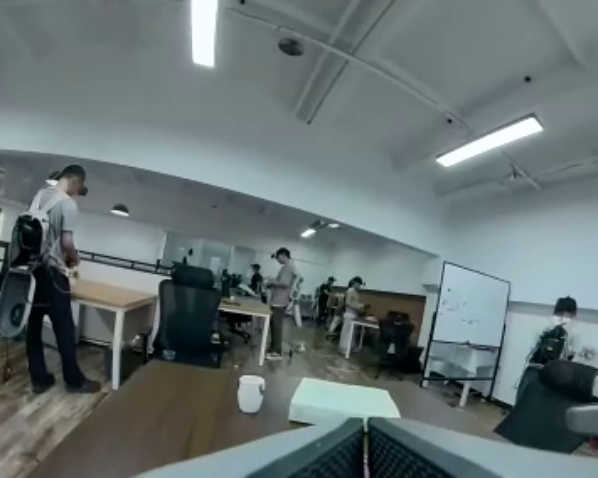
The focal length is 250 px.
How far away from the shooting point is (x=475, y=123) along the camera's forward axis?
238.6 cm

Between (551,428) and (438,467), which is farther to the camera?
(551,428)

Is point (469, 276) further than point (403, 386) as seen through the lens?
Yes

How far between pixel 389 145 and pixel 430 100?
146.1 cm

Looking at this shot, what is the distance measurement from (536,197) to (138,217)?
657.9cm

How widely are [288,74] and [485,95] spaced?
2.226 meters

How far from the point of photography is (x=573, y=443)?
1.342ft

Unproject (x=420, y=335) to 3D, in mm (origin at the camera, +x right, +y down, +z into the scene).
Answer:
(2040, 1623, 3758)

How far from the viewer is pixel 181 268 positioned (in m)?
2.146

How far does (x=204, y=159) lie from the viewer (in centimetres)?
322.3

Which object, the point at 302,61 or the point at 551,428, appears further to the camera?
the point at 302,61

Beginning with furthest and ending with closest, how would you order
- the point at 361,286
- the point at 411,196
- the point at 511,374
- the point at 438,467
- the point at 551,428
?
the point at 361,286, the point at 411,196, the point at 511,374, the point at 551,428, the point at 438,467

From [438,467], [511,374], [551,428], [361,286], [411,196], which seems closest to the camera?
[438,467]

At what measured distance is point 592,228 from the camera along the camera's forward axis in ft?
5.488

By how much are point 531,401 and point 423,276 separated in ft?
11.052

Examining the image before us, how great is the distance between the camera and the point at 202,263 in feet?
16.641

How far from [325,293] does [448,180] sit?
3.156m

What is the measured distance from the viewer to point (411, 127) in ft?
10.069

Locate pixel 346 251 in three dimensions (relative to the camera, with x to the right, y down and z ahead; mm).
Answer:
(1018, 259, 5515)

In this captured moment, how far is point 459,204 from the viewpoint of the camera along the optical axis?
3.812 meters

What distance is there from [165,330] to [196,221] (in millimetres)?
3481

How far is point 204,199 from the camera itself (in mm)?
5208

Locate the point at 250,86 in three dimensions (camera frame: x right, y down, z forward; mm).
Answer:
(-710, -2047, 3370)
